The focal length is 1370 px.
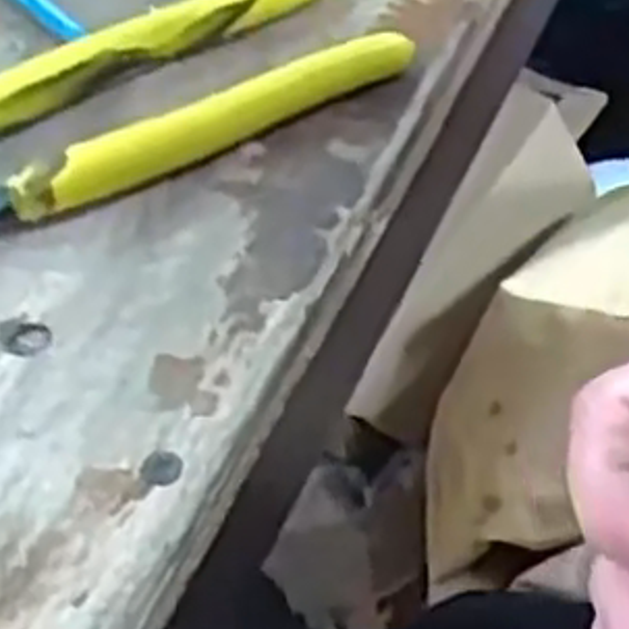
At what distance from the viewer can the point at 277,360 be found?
0.30 m

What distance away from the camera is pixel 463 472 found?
69.5cm

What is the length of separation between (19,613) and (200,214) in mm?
107

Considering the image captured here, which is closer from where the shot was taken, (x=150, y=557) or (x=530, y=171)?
(x=150, y=557)

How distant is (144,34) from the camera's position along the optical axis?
36.3 centimetres

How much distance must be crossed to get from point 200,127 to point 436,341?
1.771 feet

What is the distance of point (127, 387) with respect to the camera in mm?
304

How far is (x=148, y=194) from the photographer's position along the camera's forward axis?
1.115 feet

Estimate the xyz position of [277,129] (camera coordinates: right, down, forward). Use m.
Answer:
(-0.009, -0.046, 0.348)

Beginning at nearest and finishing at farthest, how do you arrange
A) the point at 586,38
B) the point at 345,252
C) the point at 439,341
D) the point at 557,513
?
the point at 345,252 → the point at 557,513 → the point at 439,341 → the point at 586,38

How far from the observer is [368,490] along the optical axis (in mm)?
925

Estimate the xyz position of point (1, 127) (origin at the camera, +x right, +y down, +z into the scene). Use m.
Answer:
(-0.079, -0.047, 0.356)

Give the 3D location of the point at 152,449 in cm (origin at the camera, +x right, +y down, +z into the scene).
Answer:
(-3.4, 2.9, 29.2)

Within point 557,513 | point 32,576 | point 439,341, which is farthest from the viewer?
point 439,341

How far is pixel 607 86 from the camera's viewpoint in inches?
39.07

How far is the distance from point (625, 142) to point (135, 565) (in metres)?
0.86

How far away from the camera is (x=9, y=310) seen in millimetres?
324

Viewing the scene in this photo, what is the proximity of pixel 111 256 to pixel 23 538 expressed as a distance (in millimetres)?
78

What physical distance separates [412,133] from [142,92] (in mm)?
77

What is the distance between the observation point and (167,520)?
0.921 ft

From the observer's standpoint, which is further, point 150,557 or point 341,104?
point 341,104

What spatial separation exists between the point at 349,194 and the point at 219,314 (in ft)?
0.15

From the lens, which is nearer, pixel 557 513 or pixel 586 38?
pixel 557 513
